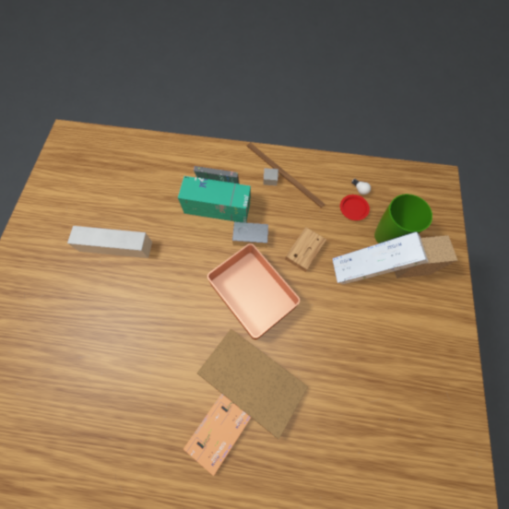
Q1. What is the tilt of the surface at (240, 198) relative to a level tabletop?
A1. 0°

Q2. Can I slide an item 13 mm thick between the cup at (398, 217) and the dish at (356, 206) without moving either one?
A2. yes

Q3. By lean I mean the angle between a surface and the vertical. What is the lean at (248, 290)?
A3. 90°

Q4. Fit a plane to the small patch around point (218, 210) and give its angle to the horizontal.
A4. 90°

